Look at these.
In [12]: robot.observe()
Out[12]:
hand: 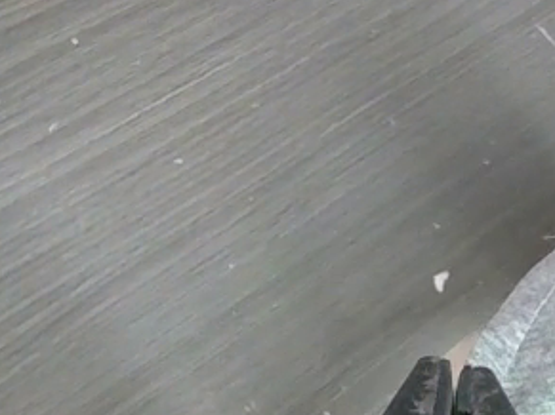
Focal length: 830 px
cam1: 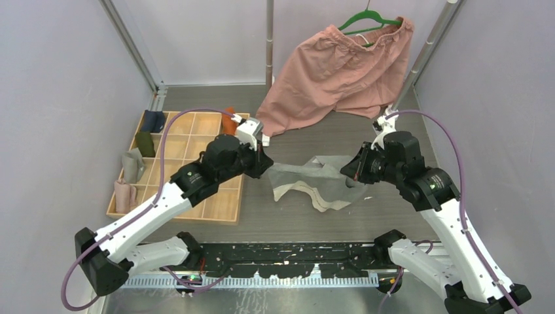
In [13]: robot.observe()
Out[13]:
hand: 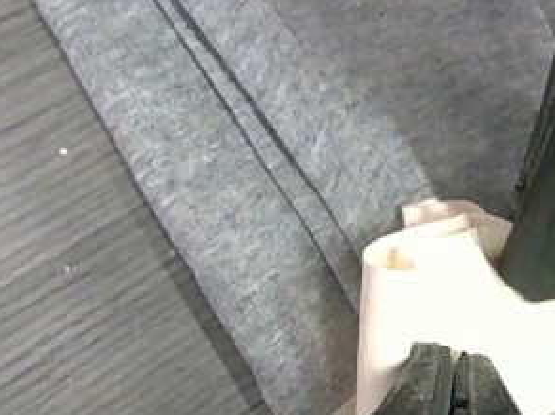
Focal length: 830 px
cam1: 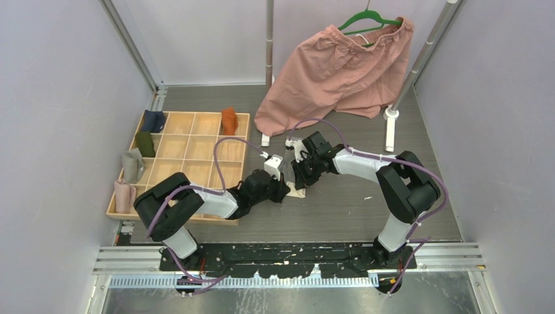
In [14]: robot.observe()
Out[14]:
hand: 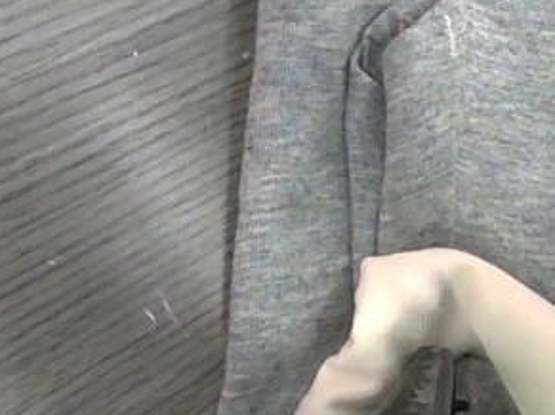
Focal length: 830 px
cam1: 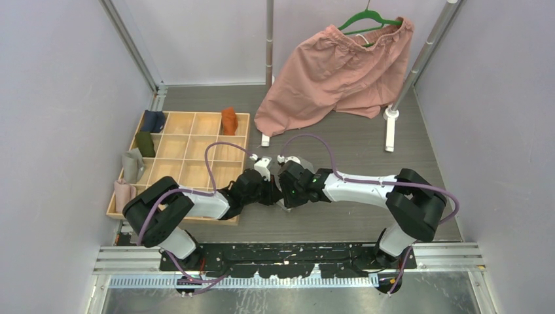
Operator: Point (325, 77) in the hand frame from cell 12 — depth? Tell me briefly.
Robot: Estimated at 0.410 m.
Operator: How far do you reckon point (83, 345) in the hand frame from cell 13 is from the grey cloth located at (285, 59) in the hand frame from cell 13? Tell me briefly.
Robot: It's about 0.063 m.
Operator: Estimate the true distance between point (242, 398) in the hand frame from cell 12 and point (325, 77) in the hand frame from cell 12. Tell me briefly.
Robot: Estimated: 0.158 m.
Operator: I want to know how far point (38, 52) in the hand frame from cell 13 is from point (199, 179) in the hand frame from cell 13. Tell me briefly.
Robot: Best guess: 0.037 m.
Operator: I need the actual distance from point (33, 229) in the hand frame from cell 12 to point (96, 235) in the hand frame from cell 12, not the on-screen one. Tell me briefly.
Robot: About 0.024 m.
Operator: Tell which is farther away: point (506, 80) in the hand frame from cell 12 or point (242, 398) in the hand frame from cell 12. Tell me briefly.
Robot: Looks like point (506, 80) in the hand frame from cell 12.
